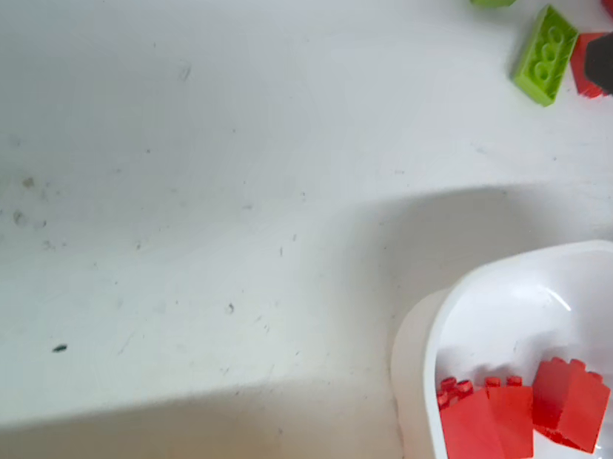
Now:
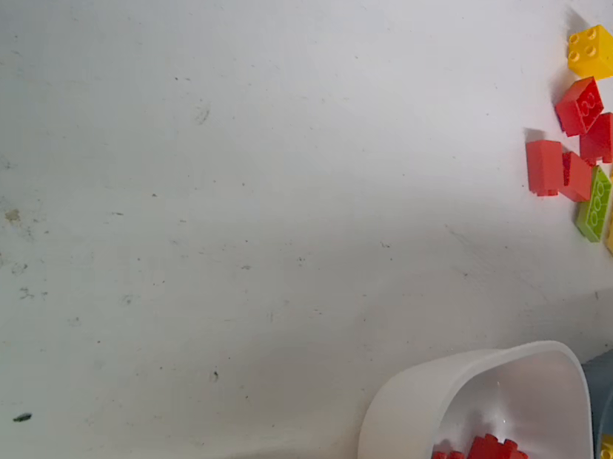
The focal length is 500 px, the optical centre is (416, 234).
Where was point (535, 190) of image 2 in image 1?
[585, 91]
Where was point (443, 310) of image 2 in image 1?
[481, 232]
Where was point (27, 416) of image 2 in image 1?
[63, 347]
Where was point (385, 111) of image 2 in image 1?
[379, 38]
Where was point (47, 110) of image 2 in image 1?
[44, 91]
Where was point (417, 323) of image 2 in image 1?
[449, 247]
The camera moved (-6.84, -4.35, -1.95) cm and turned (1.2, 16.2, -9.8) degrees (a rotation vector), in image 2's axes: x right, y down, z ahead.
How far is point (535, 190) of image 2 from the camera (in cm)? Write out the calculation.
Same point in image 1: (585, 91)
Lens distortion: small, but non-square pixels can throw off triangulation
Estimated depth ≈ 41.8 cm
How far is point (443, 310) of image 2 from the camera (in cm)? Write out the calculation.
Same point in image 1: (481, 232)
Lens distortion: small
Without the rotation = (481, 232) rotated by (-1.2, -16.2, 9.8) degrees = (338, 241)
Disparity in x = 338 - 443 = -105 px
Pixels from centre = 338 - 416 = -78 px
Depth = (focal length × move right - pixels from centre × move ahead) / disparity = (500 × (-6.84) - (-78) × (-1.95)) / (-105) = (-3420 - 152.1) / (-105) = -3572.1 / (-105) = 34.0 cm
